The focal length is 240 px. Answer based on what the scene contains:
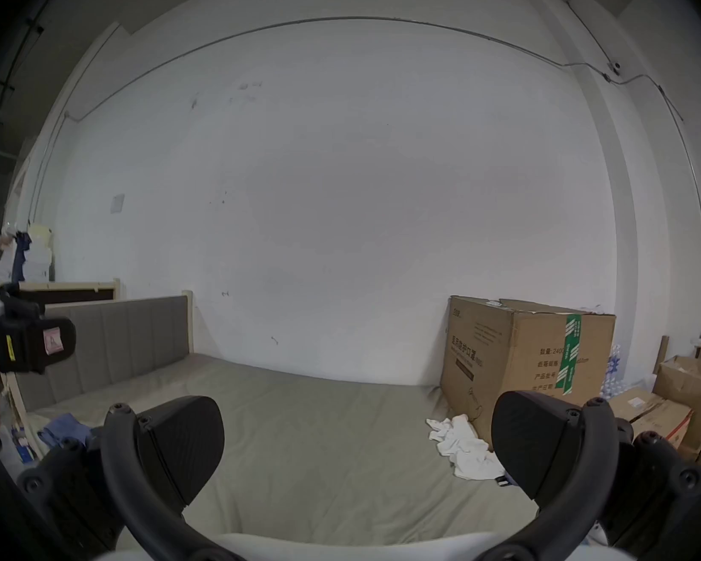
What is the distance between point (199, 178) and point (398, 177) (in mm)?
1269

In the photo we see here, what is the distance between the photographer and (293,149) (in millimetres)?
1258

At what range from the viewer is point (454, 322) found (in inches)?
43.11

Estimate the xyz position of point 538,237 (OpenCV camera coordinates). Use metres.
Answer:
(1.112, -0.250, 1.136)

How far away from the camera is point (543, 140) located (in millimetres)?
1103

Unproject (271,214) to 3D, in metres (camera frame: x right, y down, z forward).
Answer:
(-0.442, -0.362, 1.271)

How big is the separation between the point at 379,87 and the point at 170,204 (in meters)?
1.595

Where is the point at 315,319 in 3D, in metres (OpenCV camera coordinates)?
(-0.186, 0.202, 1.254)

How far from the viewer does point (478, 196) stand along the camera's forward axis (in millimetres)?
1168

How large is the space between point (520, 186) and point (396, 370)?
1.298 meters

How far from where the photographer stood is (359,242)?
1.231 metres

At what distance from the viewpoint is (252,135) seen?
1.281 metres

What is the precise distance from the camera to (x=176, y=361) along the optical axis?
1.118m

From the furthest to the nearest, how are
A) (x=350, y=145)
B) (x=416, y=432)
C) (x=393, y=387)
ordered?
(x=350, y=145), (x=393, y=387), (x=416, y=432)

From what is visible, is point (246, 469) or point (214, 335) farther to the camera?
point (214, 335)

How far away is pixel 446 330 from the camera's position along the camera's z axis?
1195mm

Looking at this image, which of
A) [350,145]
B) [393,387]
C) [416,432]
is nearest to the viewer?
[416,432]

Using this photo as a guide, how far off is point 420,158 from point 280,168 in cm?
79.7

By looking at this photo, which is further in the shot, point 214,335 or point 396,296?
point 214,335

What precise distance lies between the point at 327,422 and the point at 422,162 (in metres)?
1.334

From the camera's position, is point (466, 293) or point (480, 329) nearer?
point (480, 329)

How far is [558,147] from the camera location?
3.578 ft

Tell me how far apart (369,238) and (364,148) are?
523mm
